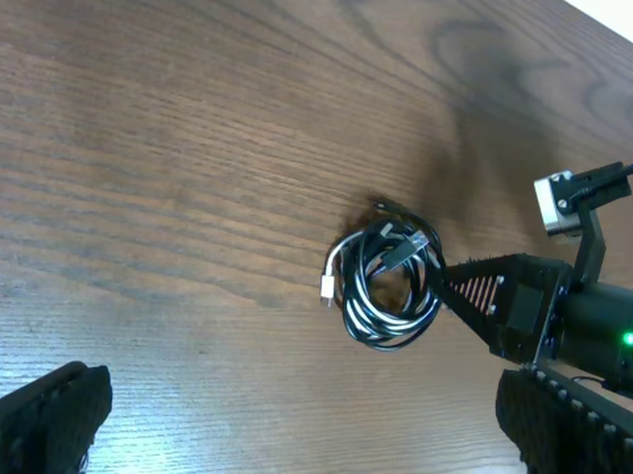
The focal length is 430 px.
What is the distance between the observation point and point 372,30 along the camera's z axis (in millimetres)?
357

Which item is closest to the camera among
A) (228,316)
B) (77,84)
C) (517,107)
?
(77,84)

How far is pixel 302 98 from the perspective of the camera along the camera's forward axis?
0.329 metres

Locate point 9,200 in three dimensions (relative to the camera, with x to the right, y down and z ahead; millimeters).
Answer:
(-178, -21, 242)

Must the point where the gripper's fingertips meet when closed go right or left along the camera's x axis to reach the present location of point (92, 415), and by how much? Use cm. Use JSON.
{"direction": "left", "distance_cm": 4.7}

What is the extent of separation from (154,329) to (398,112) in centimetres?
26.4

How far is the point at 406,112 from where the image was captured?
380 millimetres

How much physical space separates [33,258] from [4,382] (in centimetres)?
7.5

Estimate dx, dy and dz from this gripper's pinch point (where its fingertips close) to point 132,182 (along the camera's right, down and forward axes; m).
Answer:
(-0.116, -0.069, 0.179)

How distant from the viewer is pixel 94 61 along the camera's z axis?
0.852 feet

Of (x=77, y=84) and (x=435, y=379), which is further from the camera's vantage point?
(x=435, y=379)

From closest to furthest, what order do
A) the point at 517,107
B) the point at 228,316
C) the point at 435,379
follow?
the point at 228,316
the point at 435,379
the point at 517,107

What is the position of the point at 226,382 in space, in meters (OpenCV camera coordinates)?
(-0.066, 0.107, 0.312)

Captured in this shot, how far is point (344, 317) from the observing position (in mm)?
350

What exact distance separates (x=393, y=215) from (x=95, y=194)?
0.757 feet

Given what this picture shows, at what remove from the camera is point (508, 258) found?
11.51 inches

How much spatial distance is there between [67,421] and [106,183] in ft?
0.698

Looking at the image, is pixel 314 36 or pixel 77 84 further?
pixel 314 36

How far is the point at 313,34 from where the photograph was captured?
0.331m

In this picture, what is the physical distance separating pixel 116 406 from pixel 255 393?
97 millimetres

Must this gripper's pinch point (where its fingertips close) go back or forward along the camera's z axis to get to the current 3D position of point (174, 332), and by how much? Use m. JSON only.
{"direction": "forward", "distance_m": 0.197}

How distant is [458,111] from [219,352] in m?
0.305

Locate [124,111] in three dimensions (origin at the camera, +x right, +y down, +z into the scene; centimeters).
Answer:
(-12.2, -8.0, 26.9)

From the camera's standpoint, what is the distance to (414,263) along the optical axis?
1.189ft

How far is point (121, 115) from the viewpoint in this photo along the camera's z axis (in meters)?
0.269

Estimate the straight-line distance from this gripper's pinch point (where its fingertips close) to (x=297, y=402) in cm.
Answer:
26.5

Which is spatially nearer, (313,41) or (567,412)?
(567,412)
